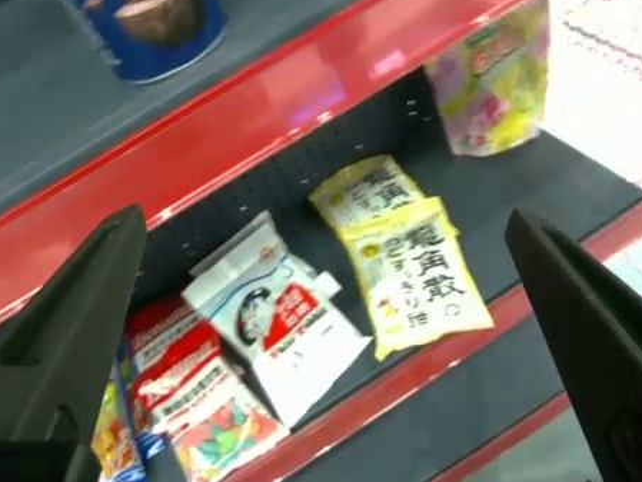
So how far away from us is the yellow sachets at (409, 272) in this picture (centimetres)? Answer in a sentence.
That's 57.8 centimetres.
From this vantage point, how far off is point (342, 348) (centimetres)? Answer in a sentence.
Point (342, 348) sits about 55.2 centimetres away.
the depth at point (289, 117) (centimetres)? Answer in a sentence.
Point (289, 117) sits about 22.7 centimetres away.
